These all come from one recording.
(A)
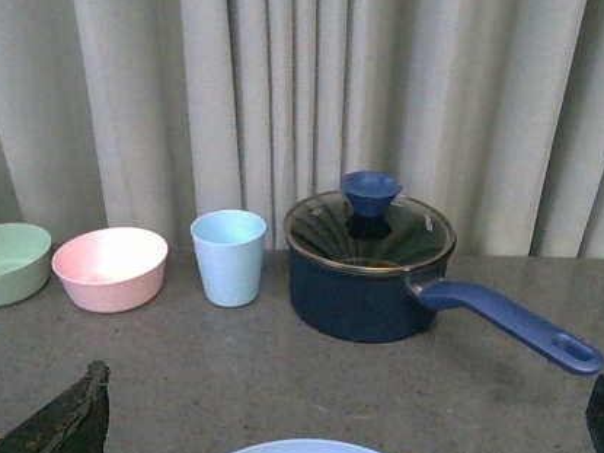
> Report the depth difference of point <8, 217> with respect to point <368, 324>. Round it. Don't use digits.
Twenty centimetres
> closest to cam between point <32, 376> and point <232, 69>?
Point <32, 376>
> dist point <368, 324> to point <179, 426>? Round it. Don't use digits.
Nineteen centimetres
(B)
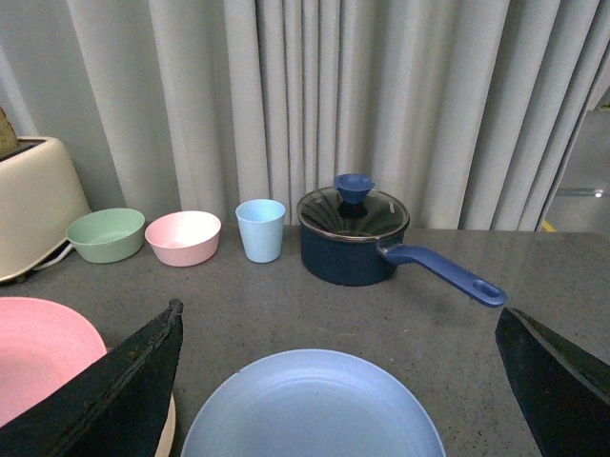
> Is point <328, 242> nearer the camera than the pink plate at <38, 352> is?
Nope
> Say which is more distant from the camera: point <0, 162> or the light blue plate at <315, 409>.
Point <0, 162>
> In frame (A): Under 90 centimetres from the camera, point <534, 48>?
Yep
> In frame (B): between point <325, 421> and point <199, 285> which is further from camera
Point <199, 285>
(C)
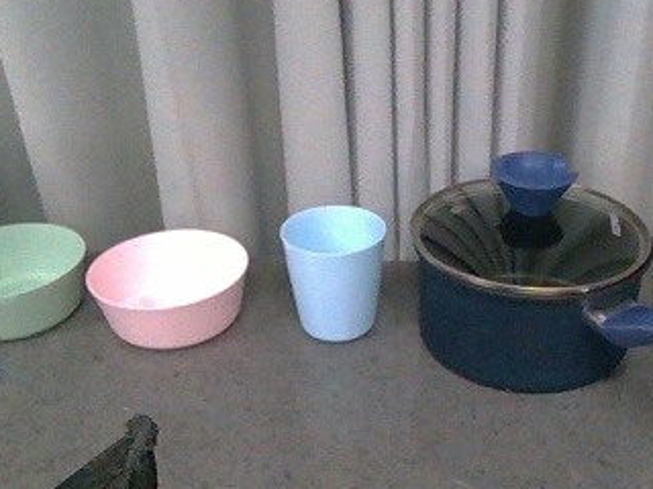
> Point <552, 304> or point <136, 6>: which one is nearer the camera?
Point <552, 304>
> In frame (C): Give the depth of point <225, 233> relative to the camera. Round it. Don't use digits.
Seventy-two centimetres
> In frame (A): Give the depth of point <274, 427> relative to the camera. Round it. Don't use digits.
Forty-six centimetres
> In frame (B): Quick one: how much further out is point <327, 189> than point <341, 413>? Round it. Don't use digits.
Twenty-eight centimetres
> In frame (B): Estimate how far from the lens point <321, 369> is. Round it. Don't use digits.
Forty-one centimetres
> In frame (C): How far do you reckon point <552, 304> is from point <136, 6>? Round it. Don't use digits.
Thirty-eight centimetres
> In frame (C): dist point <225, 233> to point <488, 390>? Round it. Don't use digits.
Twenty-nine centimetres
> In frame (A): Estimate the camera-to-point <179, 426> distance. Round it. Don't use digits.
Forty-six centimetres
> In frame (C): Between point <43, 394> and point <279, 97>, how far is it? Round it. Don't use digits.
Twenty-nine centimetres
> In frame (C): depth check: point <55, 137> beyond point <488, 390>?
Yep
